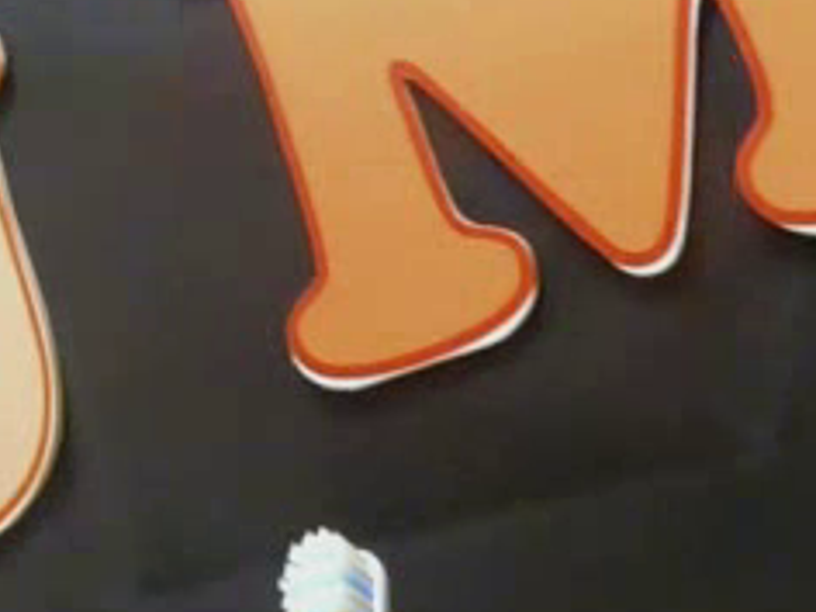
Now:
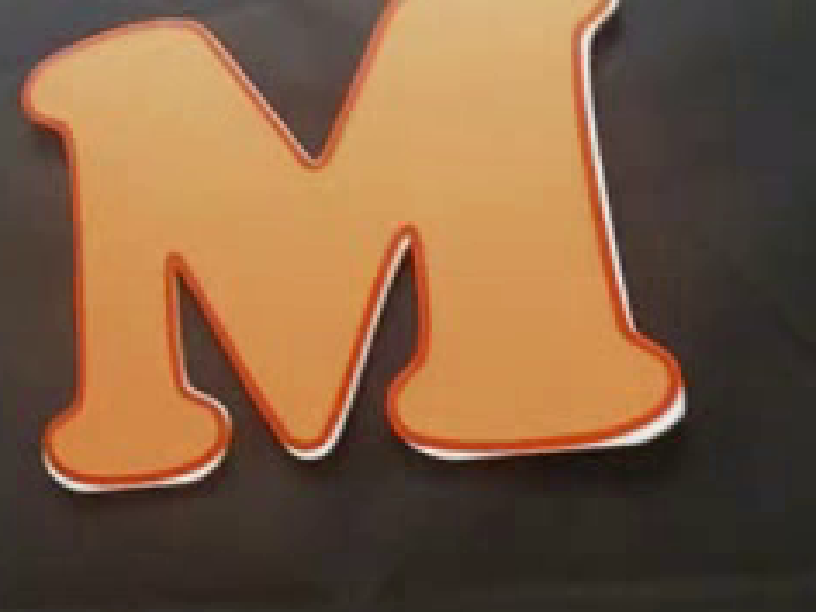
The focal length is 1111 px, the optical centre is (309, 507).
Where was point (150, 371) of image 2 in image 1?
[406, 213]
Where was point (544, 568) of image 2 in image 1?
out of view
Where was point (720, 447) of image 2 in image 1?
out of view
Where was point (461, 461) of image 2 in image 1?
out of view
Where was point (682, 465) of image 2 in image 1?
out of view
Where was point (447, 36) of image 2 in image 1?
out of view
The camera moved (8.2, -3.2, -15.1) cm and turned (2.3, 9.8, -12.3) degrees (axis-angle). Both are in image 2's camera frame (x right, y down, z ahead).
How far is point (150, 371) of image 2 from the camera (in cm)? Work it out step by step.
Match in image 1: (406, 213)
Lens distortion: too large to triangulate
Depth ≈ 60.9 cm
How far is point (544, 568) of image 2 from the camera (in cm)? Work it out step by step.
Match in image 1: out of view, so can't triangulate
Depth ≈ 53.8 cm
